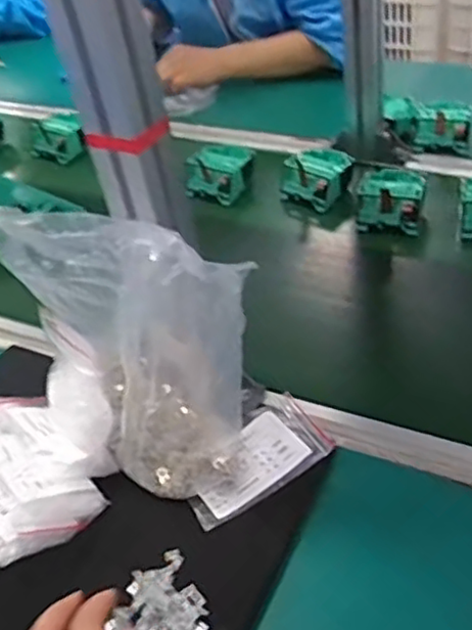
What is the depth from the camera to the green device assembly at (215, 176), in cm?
87.7
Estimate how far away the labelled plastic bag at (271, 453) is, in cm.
54.6
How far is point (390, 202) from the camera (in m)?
0.770
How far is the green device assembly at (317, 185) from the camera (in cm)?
84.9
